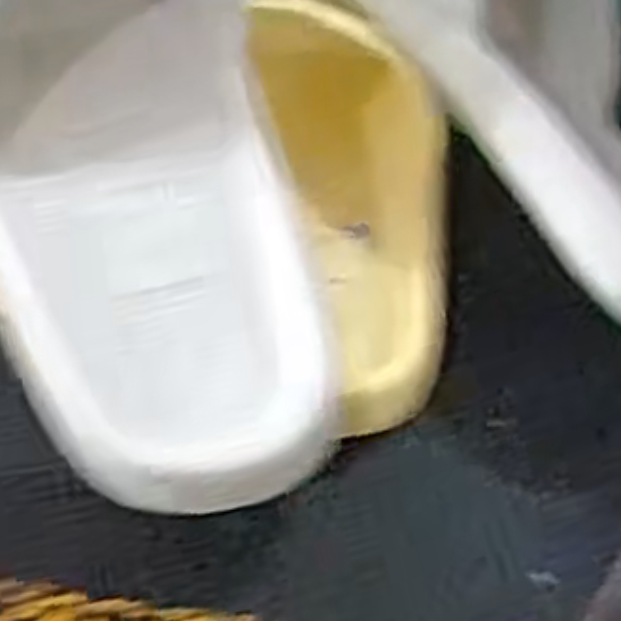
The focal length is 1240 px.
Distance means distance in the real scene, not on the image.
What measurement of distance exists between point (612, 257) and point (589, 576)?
10.5 centimetres

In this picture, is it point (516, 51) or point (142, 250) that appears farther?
point (516, 51)

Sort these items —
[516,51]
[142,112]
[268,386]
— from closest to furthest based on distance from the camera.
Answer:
[268,386]
[142,112]
[516,51]

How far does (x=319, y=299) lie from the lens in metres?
0.384

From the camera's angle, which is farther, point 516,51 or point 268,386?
point 516,51

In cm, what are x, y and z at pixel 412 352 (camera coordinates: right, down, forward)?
(3.4, 1.4, 41.0)

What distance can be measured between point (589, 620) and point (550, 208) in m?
0.134

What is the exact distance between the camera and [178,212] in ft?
1.292

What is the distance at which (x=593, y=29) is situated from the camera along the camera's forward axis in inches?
19.77

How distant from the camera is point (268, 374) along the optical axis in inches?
14.57

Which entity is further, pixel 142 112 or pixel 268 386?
pixel 142 112

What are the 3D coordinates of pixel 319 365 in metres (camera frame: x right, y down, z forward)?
(0.003, 0.017, 0.376)

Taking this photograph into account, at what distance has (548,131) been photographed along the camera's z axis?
415 mm

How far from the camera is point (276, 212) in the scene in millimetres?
395

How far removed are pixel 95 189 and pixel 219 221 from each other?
41 millimetres

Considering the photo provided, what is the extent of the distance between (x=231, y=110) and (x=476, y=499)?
0.494ft

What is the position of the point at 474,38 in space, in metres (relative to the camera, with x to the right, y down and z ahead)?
(0.059, -0.097, 0.445)

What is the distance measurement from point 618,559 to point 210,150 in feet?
0.605

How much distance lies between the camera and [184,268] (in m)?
0.385

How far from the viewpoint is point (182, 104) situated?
1.350ft

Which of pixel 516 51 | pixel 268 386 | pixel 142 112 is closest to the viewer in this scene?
pixel 268 386

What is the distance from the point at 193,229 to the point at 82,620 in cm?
14.8

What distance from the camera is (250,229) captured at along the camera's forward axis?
0.391 m
